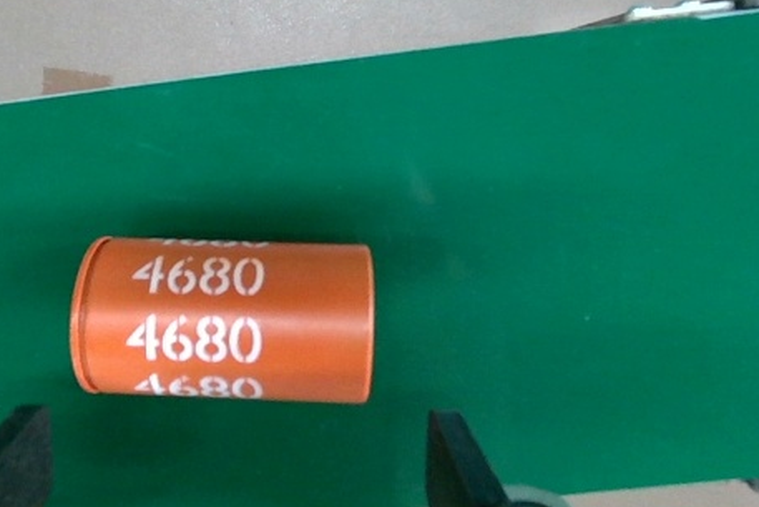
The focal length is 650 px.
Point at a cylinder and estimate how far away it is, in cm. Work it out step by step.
Position in the image: (176, 318)
Opposite edges: (72, 315), (372, 324)
Size in pixels = sqrt((372 - 72)^2 + (324 - 315)^2) = 300 px
Real size: about 7.3 cm
Distance from the camera = focal length * real size / size in pixels = 650 * 7.3 / 300 = 15.8 cm
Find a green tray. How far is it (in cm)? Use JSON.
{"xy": [578, 205], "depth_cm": 19.6}
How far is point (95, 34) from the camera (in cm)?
26.4
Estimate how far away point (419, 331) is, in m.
0.203
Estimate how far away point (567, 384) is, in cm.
20.4
